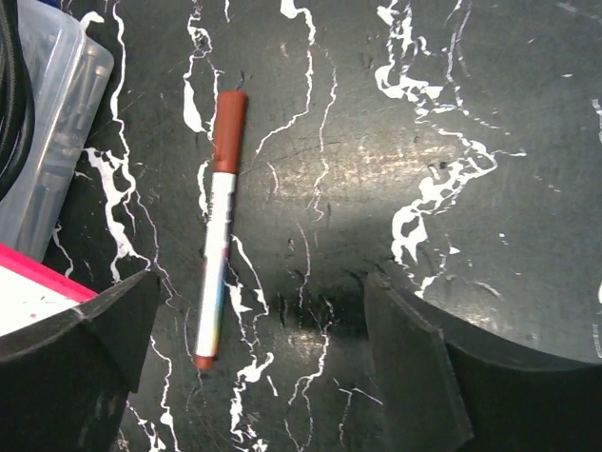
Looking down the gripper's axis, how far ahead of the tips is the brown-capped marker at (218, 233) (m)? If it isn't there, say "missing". 0.053 meters
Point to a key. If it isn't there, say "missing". missing
